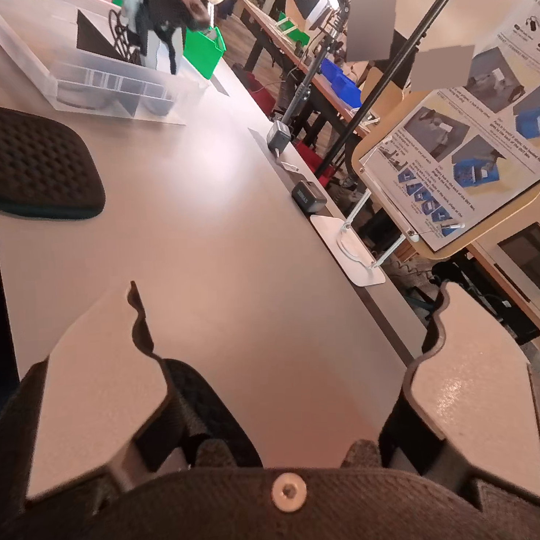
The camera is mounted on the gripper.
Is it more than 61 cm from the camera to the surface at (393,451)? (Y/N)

N.

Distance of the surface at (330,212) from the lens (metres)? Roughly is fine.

Approx. 0.85 m.

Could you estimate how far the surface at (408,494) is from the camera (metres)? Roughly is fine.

Approx. 0.05 m.

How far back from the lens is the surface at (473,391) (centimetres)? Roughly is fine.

Approx. 7 cm.

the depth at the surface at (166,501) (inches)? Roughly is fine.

Approx. 2 in.

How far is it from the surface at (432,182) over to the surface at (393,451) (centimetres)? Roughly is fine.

Approx. 50 cm.

